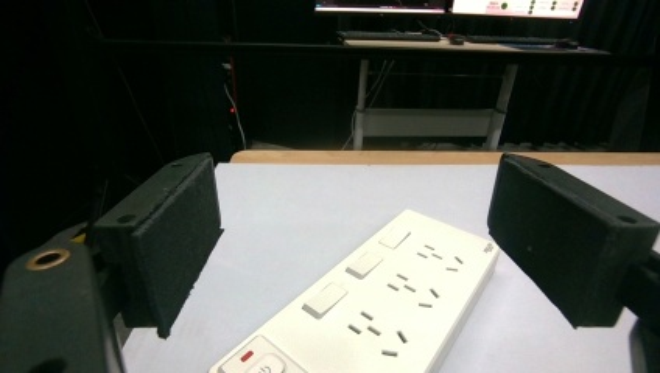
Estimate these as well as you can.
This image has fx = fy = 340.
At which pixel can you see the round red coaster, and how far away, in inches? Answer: This photo doesn't show any round red coaster.
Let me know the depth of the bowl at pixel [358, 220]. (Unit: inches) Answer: I can't answer that: there isn't a bowl in the photo.
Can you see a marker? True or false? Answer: false
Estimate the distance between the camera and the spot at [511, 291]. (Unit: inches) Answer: ~10.3 inches
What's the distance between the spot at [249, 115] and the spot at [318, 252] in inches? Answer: ~78.3 inches
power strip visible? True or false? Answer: true
